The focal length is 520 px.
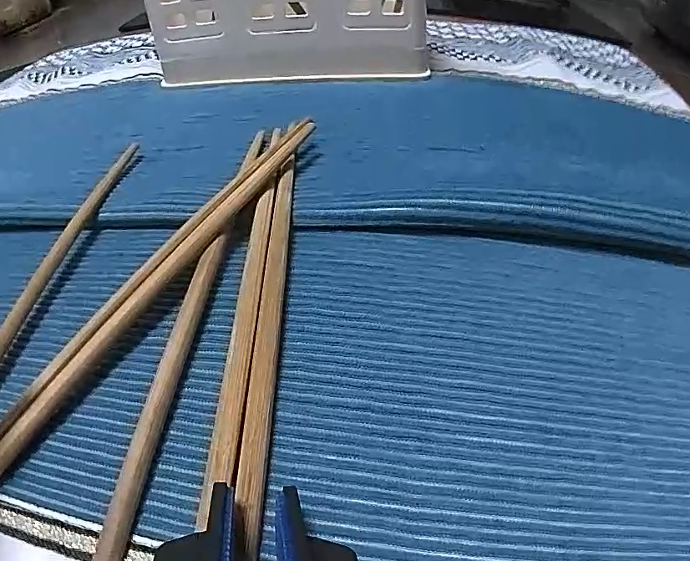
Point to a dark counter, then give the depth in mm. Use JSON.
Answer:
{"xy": [83, 5], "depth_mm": 974}

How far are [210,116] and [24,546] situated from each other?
25.7cm

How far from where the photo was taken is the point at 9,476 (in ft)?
0.419

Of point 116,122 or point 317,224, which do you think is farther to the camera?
point 116,122

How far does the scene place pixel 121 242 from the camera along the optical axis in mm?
214

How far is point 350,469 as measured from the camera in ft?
0.441

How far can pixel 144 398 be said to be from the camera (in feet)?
0.497

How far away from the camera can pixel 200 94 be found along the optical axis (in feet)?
1.083

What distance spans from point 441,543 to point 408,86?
0.284 meters

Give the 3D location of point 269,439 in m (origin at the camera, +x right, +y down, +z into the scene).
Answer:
(-0.021, 0.044, 0.139)

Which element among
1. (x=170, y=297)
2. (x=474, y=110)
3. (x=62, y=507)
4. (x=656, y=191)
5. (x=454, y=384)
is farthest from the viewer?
(x=474, y=110)

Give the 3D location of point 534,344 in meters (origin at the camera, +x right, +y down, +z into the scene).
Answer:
(0.066, 0.019, 0.169)

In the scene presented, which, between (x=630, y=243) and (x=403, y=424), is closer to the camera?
(x=403, y=424)

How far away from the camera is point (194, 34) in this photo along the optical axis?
318 mm

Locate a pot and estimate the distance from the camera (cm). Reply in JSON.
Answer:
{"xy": [12, 1], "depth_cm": 83.8}

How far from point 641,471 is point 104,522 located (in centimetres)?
16.1

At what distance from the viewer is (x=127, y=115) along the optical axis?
1.031ft

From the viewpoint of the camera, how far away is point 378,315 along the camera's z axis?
0.178m

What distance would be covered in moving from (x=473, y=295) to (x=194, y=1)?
26.5cm
